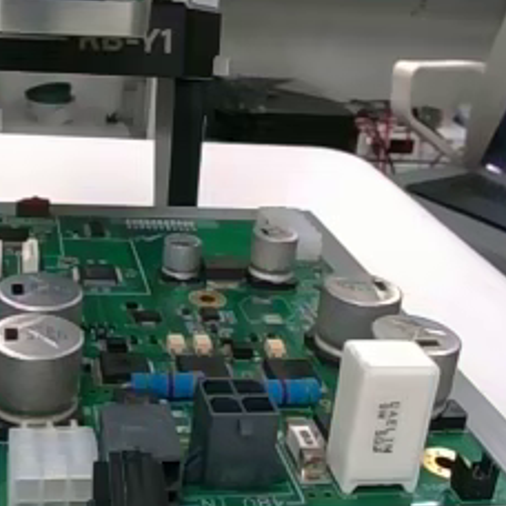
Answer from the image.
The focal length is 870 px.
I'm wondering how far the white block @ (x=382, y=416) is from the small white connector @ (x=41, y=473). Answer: Roughly 0.058 meters in a straight line.
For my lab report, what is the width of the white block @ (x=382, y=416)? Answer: 0.016 meters or so.
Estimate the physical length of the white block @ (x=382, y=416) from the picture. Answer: My estimate is 0.025 meters.
